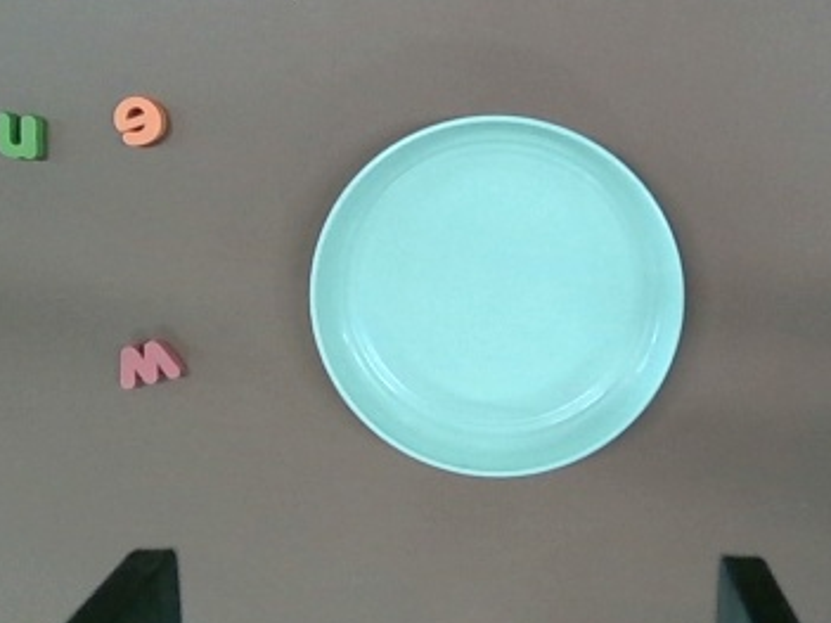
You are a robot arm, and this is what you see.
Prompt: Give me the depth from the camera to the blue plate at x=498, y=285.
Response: ~19.9 inches

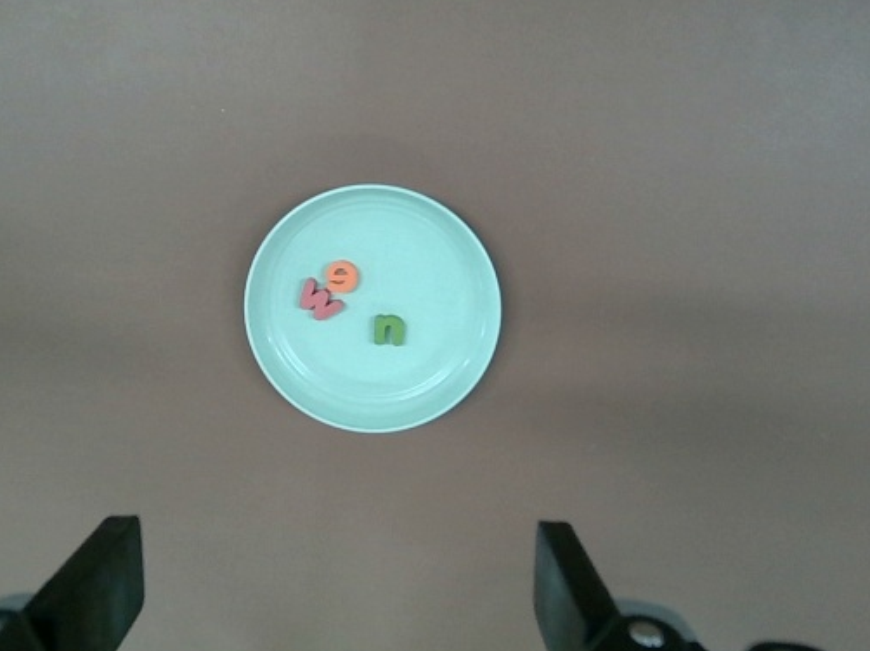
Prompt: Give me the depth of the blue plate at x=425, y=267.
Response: ~20.7 inches

